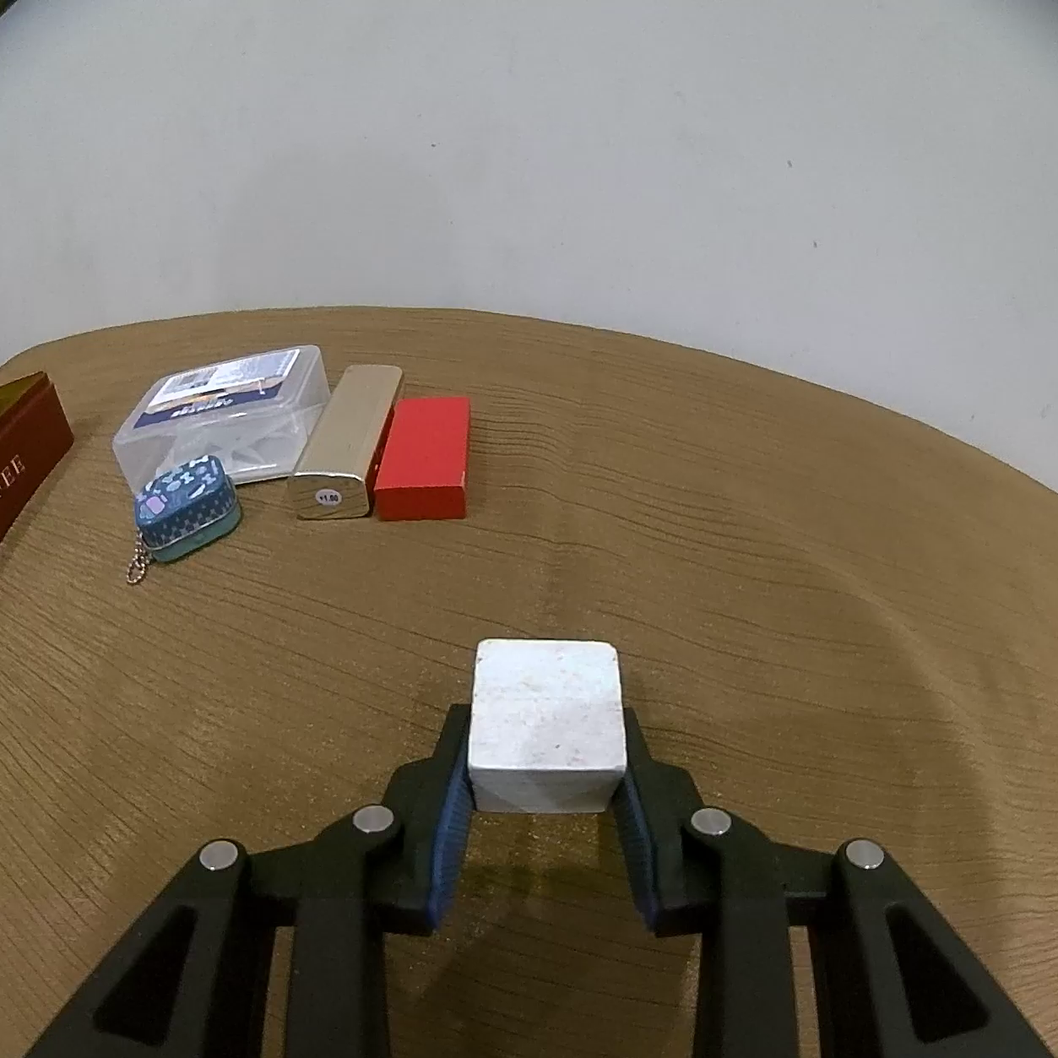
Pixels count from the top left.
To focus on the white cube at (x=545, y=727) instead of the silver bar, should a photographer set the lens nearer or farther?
nearer
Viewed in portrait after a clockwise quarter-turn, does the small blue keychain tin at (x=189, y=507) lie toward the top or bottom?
top
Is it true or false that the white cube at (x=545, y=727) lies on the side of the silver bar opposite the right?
false
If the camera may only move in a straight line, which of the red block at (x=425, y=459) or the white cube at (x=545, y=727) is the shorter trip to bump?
the white cube
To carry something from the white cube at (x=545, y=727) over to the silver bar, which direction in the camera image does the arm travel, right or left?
left
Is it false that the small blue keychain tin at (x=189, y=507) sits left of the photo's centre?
no
